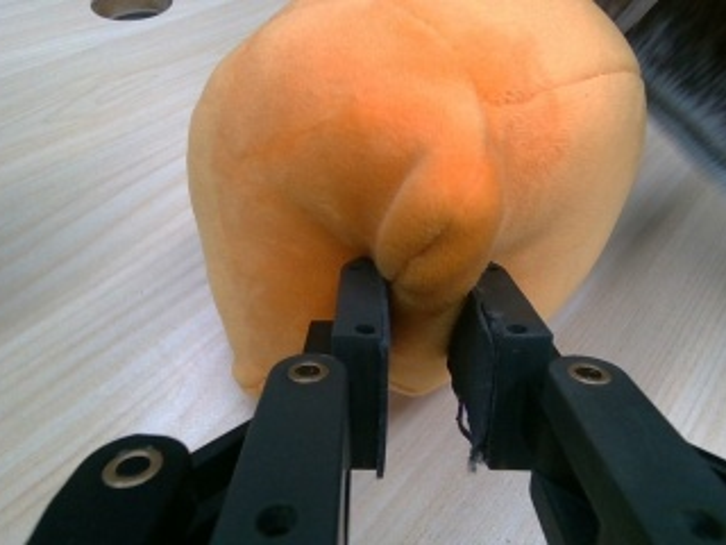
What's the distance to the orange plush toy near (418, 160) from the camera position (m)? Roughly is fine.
0.08 metres
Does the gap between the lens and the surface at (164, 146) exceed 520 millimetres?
no
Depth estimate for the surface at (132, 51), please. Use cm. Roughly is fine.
29 centimetres
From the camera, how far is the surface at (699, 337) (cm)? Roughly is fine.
19 centimetres
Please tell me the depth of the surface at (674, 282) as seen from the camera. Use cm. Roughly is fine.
20 centimetres
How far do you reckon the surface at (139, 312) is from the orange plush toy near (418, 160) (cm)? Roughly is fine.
14 centimetres
